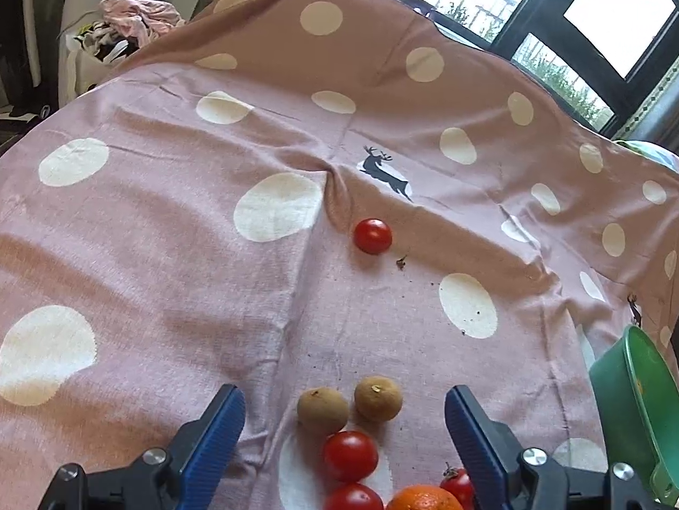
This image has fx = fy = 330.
**If a photographer sorted just the tomato at 352,508 and the small red fruit at 373,238 into near and far layers, would the tomato at 352,508 go in the background or the foreground?
Options: the background | the foreground**
the foreground

**Would the tomato at 352,508 lead if the tomato at 352,508 and the small red fruit at 373,238 got reeled in toward the camera together?
Options: yes | no**
yes

